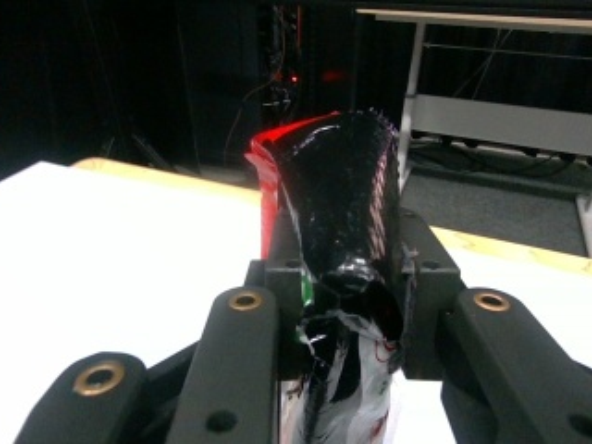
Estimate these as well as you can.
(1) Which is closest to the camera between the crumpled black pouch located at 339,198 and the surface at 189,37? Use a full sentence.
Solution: For the crumpled black pouch located at 339,198 versus the surface at 189,37, closer to the camera is the crumpled black pouch located at 339,198.
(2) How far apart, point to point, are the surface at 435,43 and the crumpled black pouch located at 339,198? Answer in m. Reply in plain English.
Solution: Straight-line distance, the surface at 435,43 to the crumpled black pouch located at 339,198: 1.742 m.
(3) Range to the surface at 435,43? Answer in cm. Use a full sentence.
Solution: The distance between the lens and the surface at 435,43 is 158.5 cm.
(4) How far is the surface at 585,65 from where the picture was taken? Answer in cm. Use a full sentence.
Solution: The depth of the surface at 585,65 is 160.7 cm.
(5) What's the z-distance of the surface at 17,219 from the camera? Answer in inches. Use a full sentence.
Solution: The range from the camera to the surface at 17,219 is 18.1 in.
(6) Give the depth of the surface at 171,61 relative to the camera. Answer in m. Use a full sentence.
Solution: The depth of the surface at 171,61 is 1.599 m.
